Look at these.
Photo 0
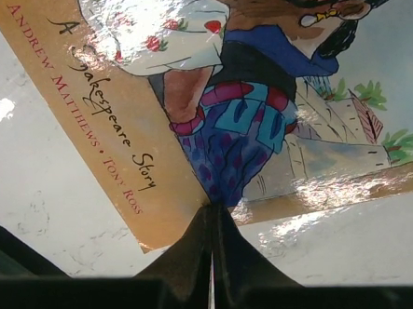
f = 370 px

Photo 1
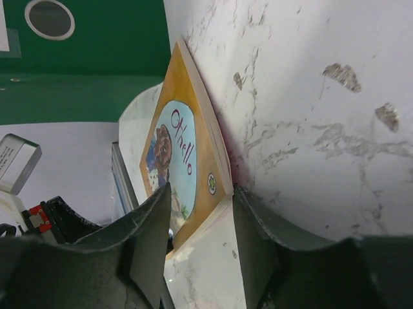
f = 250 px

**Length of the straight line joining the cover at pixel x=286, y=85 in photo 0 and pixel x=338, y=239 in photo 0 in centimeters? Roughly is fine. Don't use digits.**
Eight centimetres.

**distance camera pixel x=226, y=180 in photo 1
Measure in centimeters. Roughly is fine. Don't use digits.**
Fifteen centimetres.

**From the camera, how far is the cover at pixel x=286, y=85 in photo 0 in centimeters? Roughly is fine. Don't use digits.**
Twelve centimetres.

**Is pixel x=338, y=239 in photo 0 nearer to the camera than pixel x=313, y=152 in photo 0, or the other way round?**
Pixel x=313, y=152 in photo 0.

